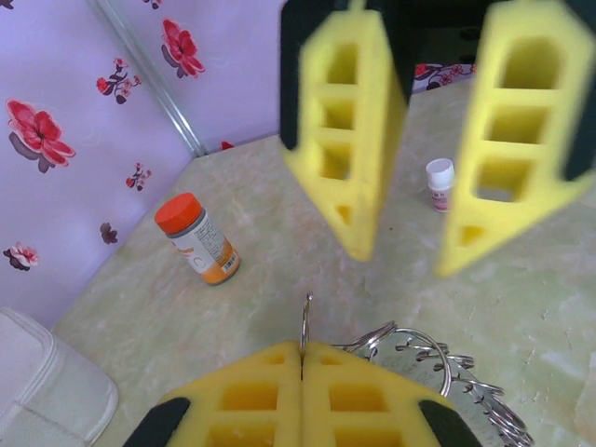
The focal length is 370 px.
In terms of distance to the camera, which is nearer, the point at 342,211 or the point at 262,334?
the point at 342,211

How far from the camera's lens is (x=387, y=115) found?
99 millimetres

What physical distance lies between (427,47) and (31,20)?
2.448ft

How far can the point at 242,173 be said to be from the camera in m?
0.685

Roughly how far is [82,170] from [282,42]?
0.677 meters

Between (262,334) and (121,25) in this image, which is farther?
(121,25)

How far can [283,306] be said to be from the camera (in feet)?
1.241

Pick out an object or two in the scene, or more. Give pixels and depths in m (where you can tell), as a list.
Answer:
- keyring [304,321]
- small white-capped vial [438,182]: 0.362 m

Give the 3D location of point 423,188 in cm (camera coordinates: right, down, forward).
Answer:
(14.7, -4.1, 42.9)

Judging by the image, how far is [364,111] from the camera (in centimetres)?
8.9

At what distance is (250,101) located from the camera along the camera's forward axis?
792 millimetres

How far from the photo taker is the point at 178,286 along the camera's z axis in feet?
1.603

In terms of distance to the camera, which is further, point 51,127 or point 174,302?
point 51,127

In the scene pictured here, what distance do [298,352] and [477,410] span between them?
0.677ft

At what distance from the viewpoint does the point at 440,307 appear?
0.301 m

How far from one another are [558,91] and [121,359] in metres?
0.471

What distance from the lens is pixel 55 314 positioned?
0.578 meters

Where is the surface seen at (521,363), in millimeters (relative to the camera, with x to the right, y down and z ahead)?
(150, 94, 243)
